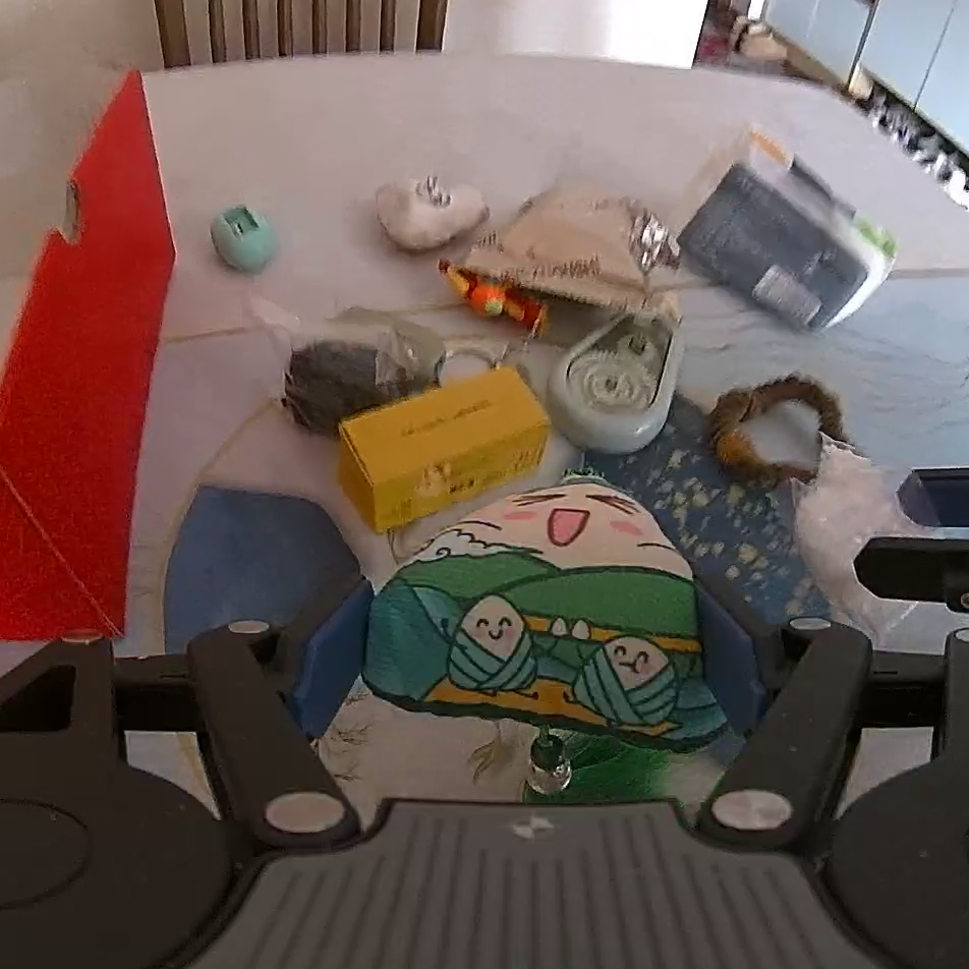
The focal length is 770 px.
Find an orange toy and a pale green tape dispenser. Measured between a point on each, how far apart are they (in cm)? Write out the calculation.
Orange toy: at (493, 297), depth ≈ 33.7 cm
Pale green tape dispenser: at (620, 379), depth ≈ 31.8 cm
Difference in the image plane ≈ 6.5 cm
Depth difference = 33.7 - 31.8 = 1.9 cm
Straight-line distance = √(difference in the image plane² + depth difference²) = √(6.5² + 1.9²) = 6.8 cm
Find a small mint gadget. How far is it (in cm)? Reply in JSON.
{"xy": [245, 236], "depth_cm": 34.3}
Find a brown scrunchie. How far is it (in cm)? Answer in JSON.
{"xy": [778, 430], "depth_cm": 33.0}
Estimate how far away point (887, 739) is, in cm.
23.5
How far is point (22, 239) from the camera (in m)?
0.31
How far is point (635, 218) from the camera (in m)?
0.35
